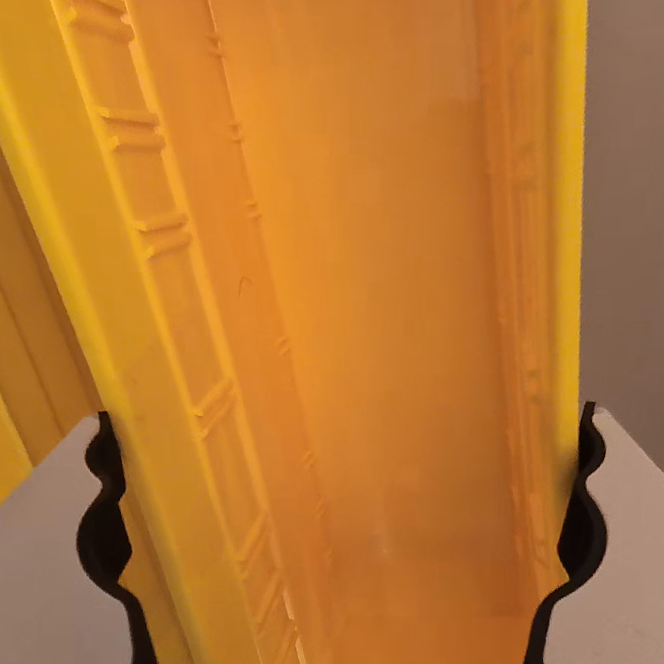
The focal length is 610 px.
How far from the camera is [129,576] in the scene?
238 mm

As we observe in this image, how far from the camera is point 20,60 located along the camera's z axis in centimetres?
13.2

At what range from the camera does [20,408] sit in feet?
0.696

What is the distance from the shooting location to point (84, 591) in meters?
0.078

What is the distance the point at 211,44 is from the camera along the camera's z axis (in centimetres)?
20.8

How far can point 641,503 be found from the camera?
0.305ft

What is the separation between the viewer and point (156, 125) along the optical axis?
0.173 m
